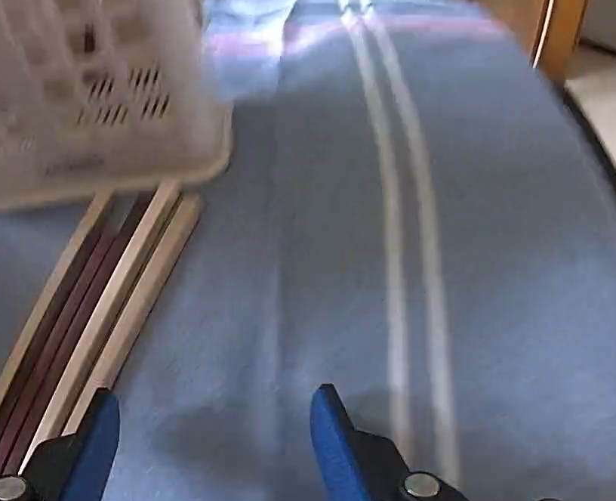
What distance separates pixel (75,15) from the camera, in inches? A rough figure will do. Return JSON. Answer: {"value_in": 5}
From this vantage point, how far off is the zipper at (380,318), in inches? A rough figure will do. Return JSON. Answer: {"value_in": null}
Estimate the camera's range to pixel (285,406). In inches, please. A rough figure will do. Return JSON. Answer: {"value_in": 5}
